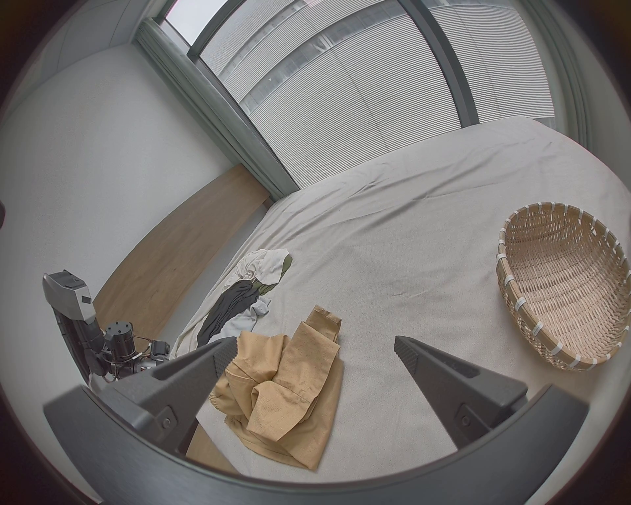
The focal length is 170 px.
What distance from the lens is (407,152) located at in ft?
2.497

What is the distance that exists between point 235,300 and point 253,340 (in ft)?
0.953

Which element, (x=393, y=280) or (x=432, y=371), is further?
(x=393, y=280)

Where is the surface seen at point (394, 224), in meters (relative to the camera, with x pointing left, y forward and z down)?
(-0.223, 0.445, -0.082)

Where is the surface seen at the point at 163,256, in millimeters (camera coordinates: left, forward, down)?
(852, 765, 18)

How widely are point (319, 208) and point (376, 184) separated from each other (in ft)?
0.960

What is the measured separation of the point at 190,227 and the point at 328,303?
1010mm

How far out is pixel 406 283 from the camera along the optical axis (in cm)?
30.8

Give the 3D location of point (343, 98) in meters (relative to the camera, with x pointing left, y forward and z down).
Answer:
(-0.191, 0.867, -1.012)

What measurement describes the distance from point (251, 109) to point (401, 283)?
1587mm

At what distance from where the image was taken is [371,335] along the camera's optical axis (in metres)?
0.281

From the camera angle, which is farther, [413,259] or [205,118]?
[205,118]

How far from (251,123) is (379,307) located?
1585mm

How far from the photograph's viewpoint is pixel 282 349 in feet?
1.076

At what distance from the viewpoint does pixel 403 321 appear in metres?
0.264

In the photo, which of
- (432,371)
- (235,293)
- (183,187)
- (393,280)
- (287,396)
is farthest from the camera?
(183,187)

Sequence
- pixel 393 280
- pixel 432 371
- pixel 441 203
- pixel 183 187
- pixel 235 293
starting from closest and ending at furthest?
1. pixel 432 371
2. pixel 393 280
3. pixel 441 203
4. pixel 235 293
5. pixel 183 187

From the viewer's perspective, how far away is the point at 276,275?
0.602m

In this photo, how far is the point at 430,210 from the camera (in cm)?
39.6

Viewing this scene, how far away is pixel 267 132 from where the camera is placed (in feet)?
3.879

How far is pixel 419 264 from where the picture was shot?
0.318m

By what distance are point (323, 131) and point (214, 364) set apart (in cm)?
137.4

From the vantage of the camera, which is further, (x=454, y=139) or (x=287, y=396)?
(x=454, y=139)
